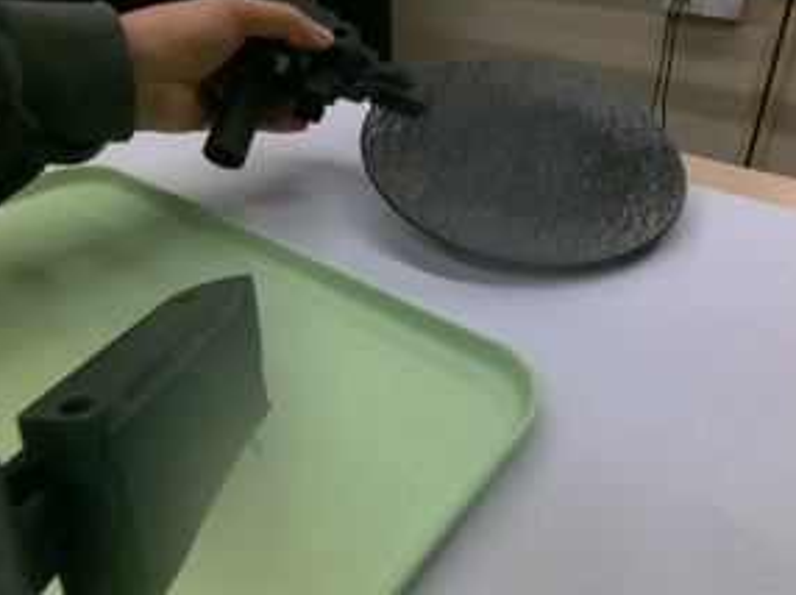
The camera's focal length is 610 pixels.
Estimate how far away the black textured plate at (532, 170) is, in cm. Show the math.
True size ≈ 20.6 cm
Edge pixels: (365, 164), (680, 164)
Size in pixels = 680 - 365 = 315 px
Depth = focal length * true size / size in pixels = 610 * 20.6 / 315 = 39.9 cm
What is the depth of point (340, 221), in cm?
38.4
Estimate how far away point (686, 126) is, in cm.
153.7
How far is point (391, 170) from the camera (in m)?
0.378
